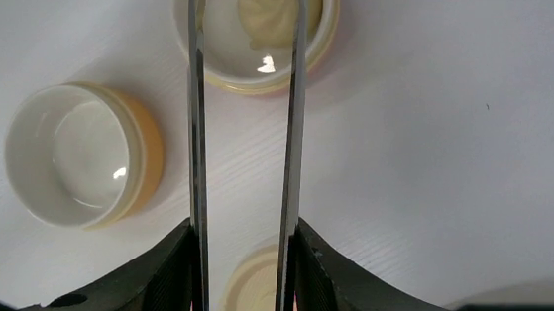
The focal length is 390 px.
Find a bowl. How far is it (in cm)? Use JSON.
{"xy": [84, 151], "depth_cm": 33.4}
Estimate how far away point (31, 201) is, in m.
0.30
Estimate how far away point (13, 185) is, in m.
0.30
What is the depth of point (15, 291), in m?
0.37
